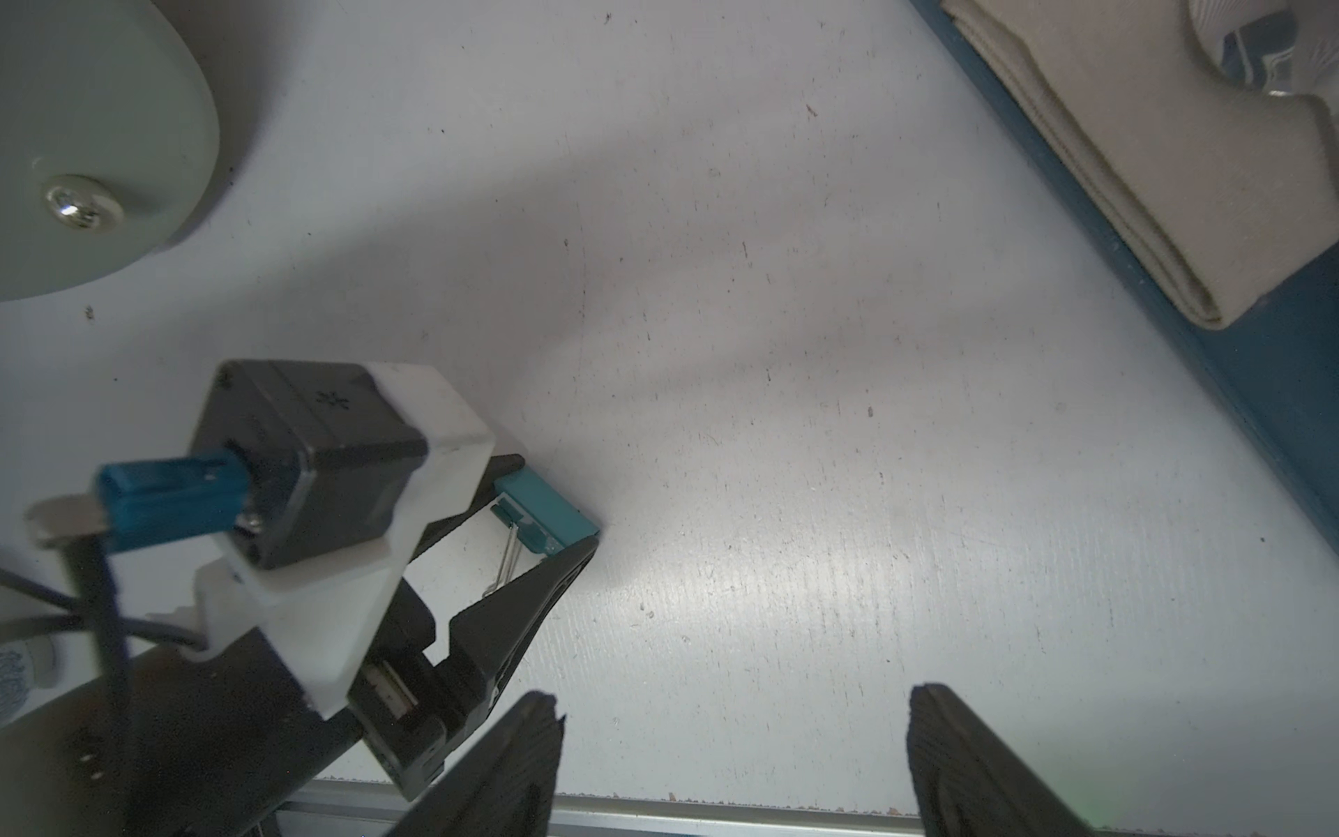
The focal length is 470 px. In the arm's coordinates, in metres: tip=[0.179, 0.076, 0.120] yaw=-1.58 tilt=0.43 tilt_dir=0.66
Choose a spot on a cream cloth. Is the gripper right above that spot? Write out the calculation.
Cream cloth: at (1197, 161)
Going straight down, the gripper lands at: (768, 527)
Error right in the picture ≈ 0.118 m
Error up in the picture ≈ 0.117 m
Picture right, in the arm's axes = (cos(yaw), sin(yaw)) = (cos(-1.58), sin(-1.58)) = (-0.009, -1.000)
Picture up, in the arm's axes = (-sin(yaw), cos(yaw)) = (1.000, -0.009)
Move = error right · picture right + error up · picture up = 0.118 · (-0.009, -1.000) + 0.117 · (1.000, -0.009) = (0.116, -0.119) m
Target = tip + move = (0.179, 0.076) + (0.116, -0.119) = (0.295, -0.043) m
Length of the move = √(0.116² + (-0.119)²) = 0.166 m
Lined up (within 0.02 m)? 0.166 ≥ 0.02, so no
